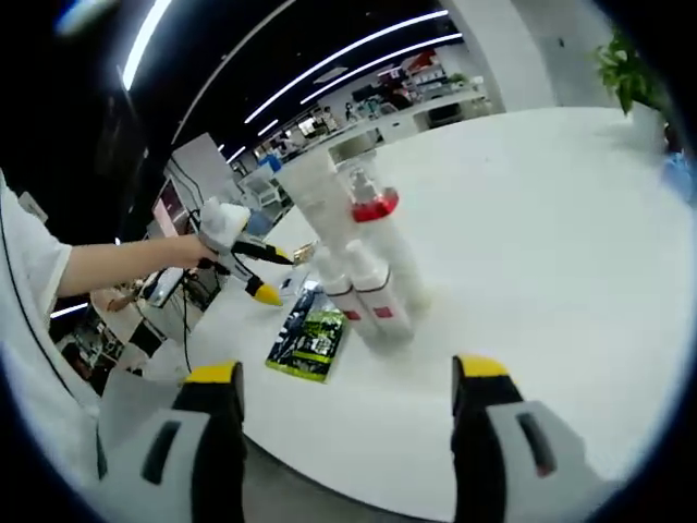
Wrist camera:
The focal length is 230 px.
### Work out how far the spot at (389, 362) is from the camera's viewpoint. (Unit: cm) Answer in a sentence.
Relative to the camera, the spot at (389, 362) sits at a depth of 20.6 centimeters.

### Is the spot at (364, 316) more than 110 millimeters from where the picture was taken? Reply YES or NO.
YES

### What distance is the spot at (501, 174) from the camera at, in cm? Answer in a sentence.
The camera is separated from the spot at (501, 174) by 34.4 centimeters.

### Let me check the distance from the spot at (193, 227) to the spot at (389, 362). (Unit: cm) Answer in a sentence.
Taking depth into account, the spot at (193, 227) and the spot at (389, 362) are 65.4 centimeters apart.

